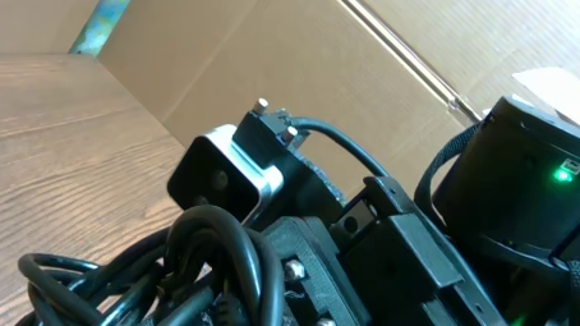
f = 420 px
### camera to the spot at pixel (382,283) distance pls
Around 134 mm.

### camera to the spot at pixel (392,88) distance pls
Around 750 mm.

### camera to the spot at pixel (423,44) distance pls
Around 725 mm.

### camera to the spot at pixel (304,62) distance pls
Around 776 mm.

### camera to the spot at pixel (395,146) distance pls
Around 773 mm.

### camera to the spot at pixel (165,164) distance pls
Around 791 mm.

